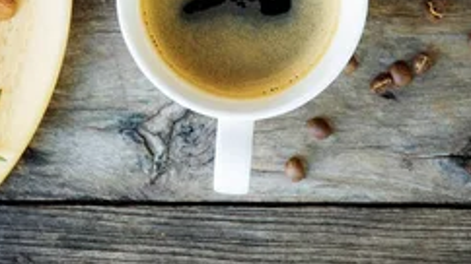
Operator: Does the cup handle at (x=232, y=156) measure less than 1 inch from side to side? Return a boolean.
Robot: true
